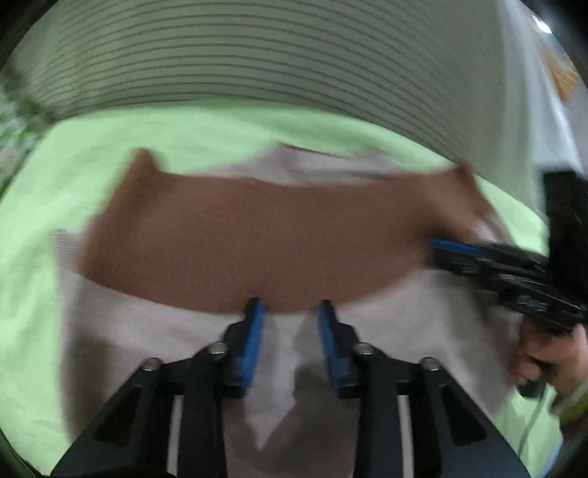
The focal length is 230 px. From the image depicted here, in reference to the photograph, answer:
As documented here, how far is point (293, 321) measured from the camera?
118 mm

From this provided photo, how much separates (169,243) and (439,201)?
0.217 m

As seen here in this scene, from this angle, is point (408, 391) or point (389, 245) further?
point (389, 245)

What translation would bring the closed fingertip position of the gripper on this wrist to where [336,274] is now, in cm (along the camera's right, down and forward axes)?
(2.7, -1.8, 0.3)

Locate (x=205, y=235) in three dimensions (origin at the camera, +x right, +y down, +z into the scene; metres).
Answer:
(-0.049, -0.007, 0.125)

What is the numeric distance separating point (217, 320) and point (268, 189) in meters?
0.087

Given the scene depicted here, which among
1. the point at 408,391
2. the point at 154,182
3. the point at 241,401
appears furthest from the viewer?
the point at 154,182

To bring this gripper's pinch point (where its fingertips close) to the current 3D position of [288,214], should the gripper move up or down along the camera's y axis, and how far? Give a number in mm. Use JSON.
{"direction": "up", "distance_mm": 55}

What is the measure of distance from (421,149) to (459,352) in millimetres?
190

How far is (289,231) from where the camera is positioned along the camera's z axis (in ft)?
0.454

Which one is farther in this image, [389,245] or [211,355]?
[389,245]

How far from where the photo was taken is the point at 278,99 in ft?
0.591

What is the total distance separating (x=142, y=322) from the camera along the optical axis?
0.329 ft

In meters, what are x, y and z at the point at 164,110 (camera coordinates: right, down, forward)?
(-0.116, -0.125, 0.158)

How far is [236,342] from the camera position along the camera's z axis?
0.083 meters

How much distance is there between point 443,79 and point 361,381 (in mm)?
247

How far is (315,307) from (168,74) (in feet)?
0.801

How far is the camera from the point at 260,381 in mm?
100

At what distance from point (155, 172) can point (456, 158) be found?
311 millimetres

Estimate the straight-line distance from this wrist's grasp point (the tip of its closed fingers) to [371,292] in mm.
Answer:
51

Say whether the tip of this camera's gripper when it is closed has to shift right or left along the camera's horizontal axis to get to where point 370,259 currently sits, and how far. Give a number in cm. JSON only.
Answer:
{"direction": "right", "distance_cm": 5.2}

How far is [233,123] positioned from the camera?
16.4 centimetres

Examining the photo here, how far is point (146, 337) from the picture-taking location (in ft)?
0.318

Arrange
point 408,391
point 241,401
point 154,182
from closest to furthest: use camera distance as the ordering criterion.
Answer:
point 408,391
point 241,401
point 154,182

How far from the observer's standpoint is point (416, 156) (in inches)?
7.20

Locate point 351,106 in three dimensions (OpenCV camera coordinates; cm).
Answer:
(5.8, -13.3, 18.1)

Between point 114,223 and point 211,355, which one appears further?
point 114,223
